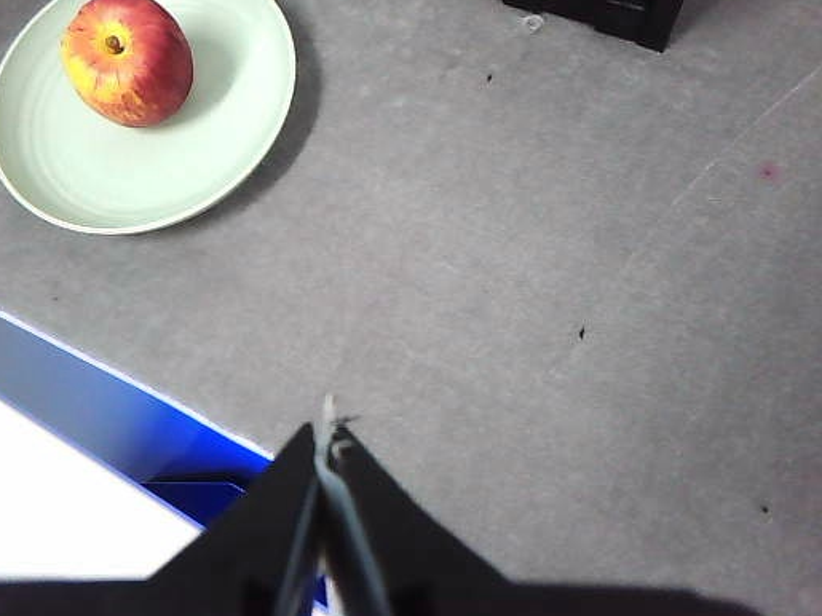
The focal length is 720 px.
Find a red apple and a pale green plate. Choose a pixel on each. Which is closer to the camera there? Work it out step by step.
Red apple: at (130, 58), depth ≈ 40.2 cm
Pale green plate: at (91, 169), depth ≈ 45.5 cm
Depths: 40.2 < 45.5
Answer: red apple
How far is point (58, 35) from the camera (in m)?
0.480
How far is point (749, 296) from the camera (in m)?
0.366
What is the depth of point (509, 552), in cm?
34.6
